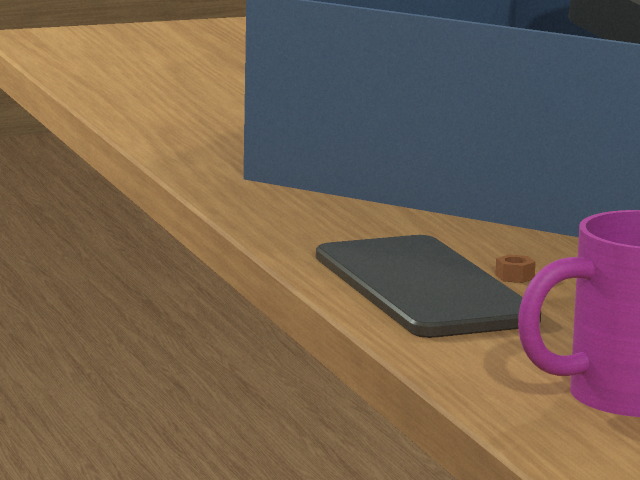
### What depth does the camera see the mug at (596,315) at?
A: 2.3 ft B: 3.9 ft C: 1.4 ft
B

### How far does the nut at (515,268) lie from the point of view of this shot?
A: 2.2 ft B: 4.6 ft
B

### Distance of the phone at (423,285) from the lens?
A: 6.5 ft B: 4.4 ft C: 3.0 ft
B

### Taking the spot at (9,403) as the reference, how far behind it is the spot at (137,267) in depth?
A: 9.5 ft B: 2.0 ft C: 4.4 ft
B

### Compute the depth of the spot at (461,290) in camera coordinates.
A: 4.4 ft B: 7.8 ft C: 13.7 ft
A

